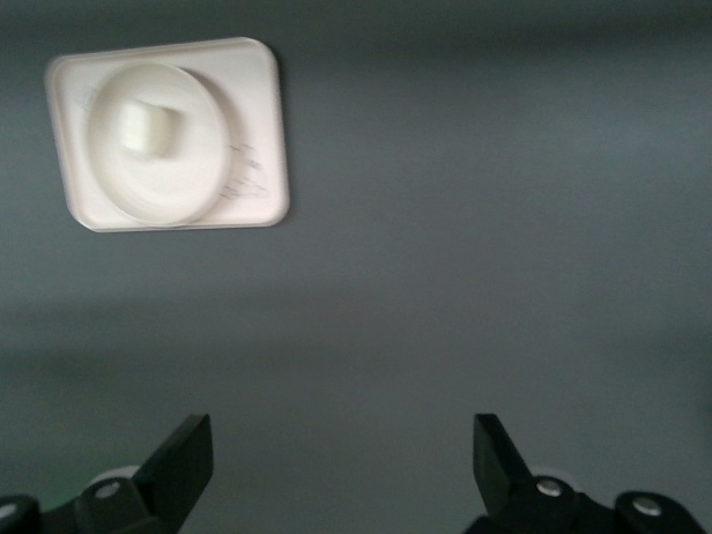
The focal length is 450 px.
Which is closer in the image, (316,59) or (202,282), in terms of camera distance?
(316,59)

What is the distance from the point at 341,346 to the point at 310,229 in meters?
0.158

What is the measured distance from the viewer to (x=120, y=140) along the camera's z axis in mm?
580

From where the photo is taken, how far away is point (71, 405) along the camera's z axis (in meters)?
0.683

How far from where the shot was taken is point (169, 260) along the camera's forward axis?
604mm

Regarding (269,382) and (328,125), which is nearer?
(328,125)

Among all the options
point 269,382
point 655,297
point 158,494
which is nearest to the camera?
point 158,494

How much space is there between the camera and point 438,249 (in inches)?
21.26

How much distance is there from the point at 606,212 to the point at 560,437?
290 millimetres

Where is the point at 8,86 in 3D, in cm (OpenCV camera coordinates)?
(-45.5, -23.7, 59.2)

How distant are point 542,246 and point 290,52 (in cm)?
37.1

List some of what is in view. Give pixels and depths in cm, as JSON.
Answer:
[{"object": "tray", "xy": [257, 108], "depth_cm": 54.0}]

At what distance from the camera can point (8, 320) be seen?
2.196 feet

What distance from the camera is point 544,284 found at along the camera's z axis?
0.528 metres

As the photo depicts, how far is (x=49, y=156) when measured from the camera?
60.3 cm

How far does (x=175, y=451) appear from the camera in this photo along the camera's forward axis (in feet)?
0.415

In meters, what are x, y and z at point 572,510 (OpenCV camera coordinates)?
(0.048, 0.053, 0.096)

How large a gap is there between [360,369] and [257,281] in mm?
178
